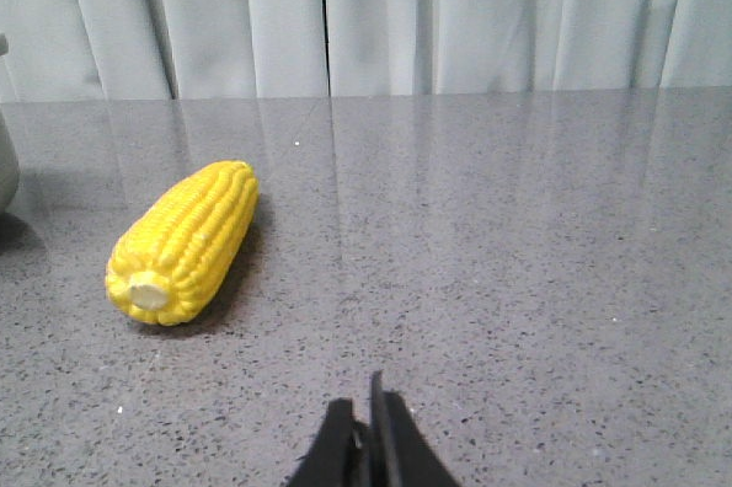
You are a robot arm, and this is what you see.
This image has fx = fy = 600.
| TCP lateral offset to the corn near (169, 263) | left: 0.087 meters |
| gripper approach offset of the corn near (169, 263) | 0.157 meters |
